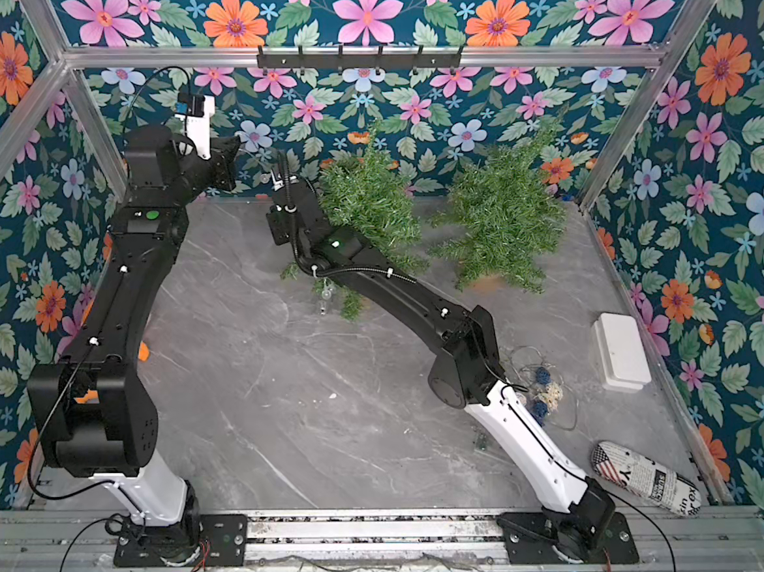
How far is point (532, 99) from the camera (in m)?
1.048
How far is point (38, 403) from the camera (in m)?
0.441
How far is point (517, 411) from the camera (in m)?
0.663
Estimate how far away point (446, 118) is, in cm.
108.6
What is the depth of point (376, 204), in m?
0.804
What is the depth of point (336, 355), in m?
0.959
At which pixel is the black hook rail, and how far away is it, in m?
(266, 61), 0.933 m
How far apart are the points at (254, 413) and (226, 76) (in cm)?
68.1
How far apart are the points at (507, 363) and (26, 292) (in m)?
0.921
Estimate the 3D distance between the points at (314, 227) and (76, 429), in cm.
40.4
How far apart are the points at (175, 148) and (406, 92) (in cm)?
53.7
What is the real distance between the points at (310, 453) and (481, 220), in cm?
51.2
